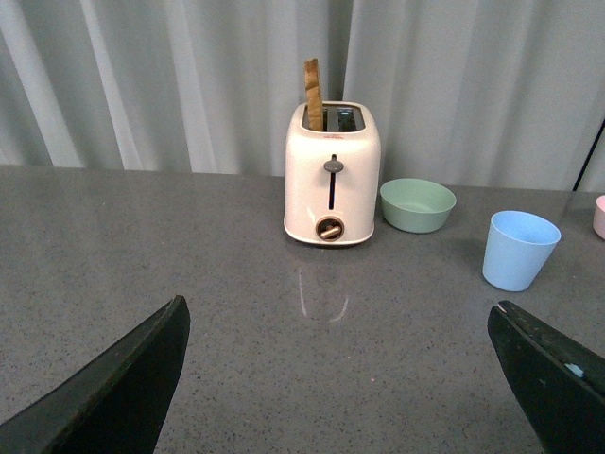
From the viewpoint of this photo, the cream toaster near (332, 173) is 47.8 cm away.
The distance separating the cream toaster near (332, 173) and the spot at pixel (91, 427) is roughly 43.5 cm.
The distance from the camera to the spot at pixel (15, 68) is 71.1 cm.
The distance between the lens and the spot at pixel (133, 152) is 76.3 cm.
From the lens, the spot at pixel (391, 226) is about 61.7 cm away.
